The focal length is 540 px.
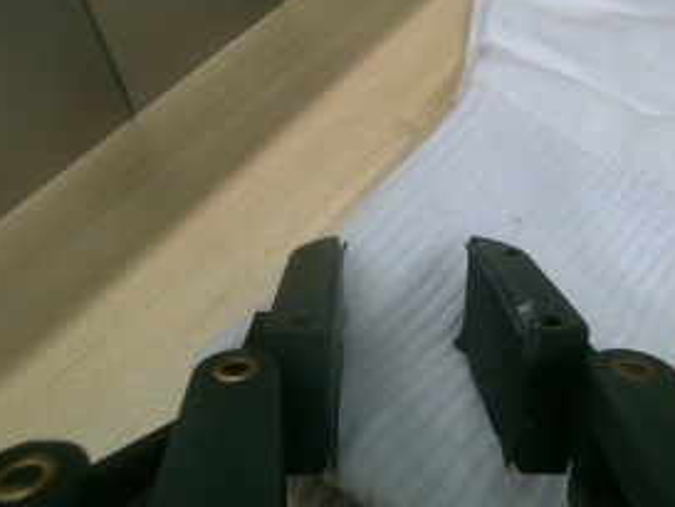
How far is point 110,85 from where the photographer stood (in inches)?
5.03

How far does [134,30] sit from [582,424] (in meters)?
0.12

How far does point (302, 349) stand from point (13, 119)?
3.35 inches

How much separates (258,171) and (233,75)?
34 mm

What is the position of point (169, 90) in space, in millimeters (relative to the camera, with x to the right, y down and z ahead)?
(-46, -44, 147)

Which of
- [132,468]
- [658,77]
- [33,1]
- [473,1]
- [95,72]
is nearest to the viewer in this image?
[132,468]

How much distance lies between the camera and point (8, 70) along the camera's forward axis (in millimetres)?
104

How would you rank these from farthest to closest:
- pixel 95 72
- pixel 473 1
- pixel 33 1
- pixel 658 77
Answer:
pixel 473 1 → pixel 658 77 → pixel 95 72 → pixel 33 1

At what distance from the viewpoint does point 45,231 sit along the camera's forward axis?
12.7 centimetres

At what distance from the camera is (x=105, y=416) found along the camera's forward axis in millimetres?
109

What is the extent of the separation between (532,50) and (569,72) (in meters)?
0.01

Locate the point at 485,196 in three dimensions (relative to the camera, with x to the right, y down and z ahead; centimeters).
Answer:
(3.3, -1.3, 11.8)

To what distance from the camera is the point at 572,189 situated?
0.12 metres

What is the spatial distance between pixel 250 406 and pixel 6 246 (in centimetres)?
9.4

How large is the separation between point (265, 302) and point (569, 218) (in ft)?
0.23

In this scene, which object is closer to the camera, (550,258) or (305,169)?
(550,258)

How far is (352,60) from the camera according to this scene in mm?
154

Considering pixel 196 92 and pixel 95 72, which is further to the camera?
pixel 196 92

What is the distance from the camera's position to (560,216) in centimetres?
11.5

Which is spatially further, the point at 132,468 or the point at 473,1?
the point at 473,1

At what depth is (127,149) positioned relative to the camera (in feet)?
0.45

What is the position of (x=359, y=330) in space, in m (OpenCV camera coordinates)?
(0.004, 0.014, 0.098)

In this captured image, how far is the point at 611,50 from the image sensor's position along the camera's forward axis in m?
0.15
